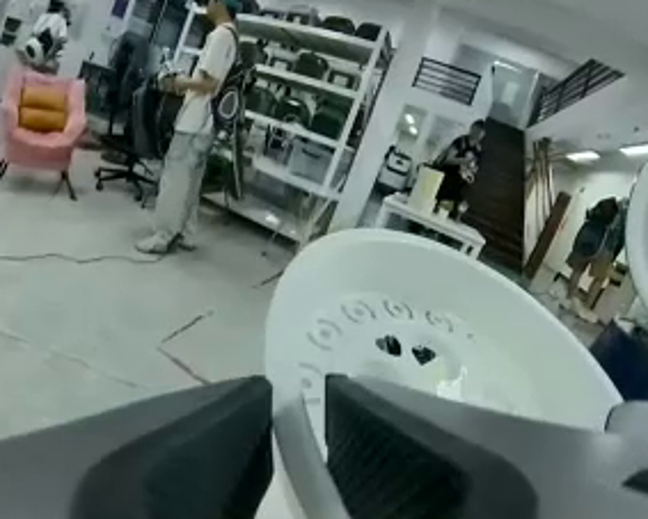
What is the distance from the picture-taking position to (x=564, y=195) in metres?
4.188

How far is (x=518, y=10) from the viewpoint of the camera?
92.29 inches

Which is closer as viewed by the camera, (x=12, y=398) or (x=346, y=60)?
(x=12, y=398)

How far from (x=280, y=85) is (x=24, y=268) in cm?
260.1

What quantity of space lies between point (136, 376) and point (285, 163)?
2.252m

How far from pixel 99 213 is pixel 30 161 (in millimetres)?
607

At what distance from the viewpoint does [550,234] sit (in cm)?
460.9

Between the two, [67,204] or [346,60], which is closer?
[67,204]

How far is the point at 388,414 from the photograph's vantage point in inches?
3.37

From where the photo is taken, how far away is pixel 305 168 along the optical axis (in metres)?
2.806

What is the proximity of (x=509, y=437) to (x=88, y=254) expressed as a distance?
208.2 cm

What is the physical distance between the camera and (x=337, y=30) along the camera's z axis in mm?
2541

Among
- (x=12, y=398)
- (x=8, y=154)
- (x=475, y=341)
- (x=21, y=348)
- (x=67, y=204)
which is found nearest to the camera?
(x=475, y=341)

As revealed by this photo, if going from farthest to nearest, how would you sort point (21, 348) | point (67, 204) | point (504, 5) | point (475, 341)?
point (504, 5) > point (67, 204) > point (21, 348) > point (475, 341)

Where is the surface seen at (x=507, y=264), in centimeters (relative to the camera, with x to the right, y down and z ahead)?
(275.8, 11.7, 497.4)

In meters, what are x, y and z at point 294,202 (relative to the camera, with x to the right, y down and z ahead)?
(-0.288, -0.559, 3.336)

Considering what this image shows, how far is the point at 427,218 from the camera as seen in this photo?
2448 mm

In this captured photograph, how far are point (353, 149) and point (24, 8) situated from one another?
15.639 ft

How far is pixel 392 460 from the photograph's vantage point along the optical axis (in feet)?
0.268

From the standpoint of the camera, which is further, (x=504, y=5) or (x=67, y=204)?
(x=504, y=5)

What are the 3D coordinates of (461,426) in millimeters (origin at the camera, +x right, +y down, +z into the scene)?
(34, 41, 80)

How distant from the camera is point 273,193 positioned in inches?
137.88

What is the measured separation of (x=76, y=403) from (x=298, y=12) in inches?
126.09
